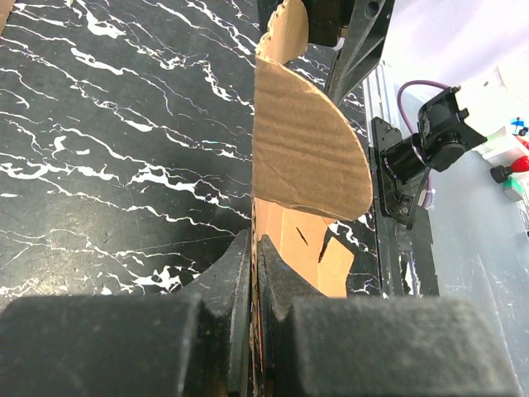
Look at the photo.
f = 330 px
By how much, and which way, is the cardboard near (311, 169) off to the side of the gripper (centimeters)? 2.0 centimeters to the right.
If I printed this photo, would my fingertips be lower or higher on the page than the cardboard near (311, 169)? Lower.
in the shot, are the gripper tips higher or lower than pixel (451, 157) Lower.
